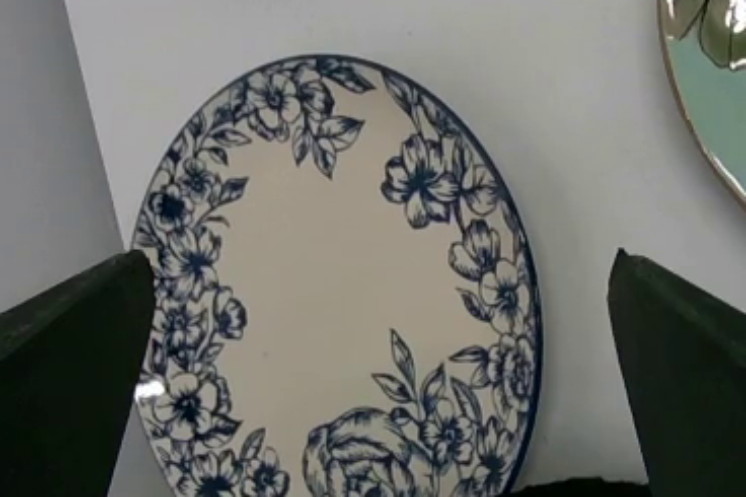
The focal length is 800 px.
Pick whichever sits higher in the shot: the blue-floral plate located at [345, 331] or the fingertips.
In the shot, the fingertips appear higher than the blue-floral plate located at [345, 331].
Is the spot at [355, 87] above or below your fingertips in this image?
The spot at [355, 87] appears above the fingertips in the image.
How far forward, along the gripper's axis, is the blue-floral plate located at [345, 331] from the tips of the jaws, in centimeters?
About 7.7 centimetres along the axis.
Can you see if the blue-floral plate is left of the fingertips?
Yes.
